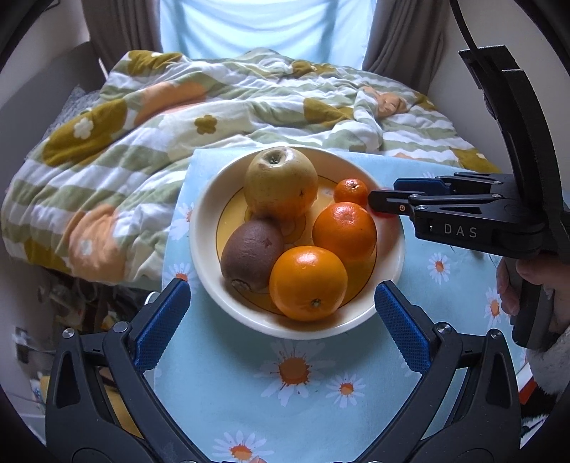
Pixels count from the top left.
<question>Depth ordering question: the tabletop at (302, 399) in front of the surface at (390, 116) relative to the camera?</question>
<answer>yes</answer>
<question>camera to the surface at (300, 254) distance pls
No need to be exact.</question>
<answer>151 mm</answer>
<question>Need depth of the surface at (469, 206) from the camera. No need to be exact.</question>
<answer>95 mm</answer>
